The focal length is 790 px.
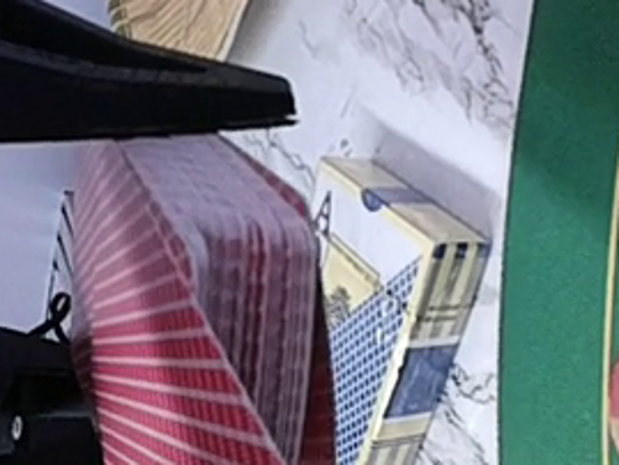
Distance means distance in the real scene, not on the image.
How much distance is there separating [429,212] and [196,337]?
14.7 cm

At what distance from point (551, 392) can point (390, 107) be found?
0.109m

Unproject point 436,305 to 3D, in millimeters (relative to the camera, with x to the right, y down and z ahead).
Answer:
(35, 20, 215)

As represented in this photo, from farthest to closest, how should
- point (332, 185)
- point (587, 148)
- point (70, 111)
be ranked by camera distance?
point (332, 185), point (587, 148), point (70, 111)

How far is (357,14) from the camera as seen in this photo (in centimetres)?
27.1

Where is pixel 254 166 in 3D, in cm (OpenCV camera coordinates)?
(-0.7, -0.9, 10.7)

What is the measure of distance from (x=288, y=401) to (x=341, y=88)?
20.0 centimetres

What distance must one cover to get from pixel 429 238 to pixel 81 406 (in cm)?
9.8

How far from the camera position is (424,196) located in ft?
0.771

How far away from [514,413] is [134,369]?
0.407 feet

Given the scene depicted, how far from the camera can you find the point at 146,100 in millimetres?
115

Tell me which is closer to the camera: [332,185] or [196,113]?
[196,113]

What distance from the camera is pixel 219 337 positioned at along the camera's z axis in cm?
8.9

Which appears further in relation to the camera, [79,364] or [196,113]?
[79,364]

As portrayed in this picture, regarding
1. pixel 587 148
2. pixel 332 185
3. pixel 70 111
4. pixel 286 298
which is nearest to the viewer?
pixel 286 298

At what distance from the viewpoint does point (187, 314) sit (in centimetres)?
8.9

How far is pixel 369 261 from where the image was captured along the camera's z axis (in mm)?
231

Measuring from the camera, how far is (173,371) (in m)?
0.097

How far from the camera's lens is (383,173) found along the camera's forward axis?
0.816ft

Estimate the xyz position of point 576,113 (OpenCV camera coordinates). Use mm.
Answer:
(66, -28, 185)

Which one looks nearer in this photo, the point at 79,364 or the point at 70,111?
the point at 70,111

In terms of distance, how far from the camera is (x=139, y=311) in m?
0.107

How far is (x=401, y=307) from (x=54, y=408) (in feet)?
0.318
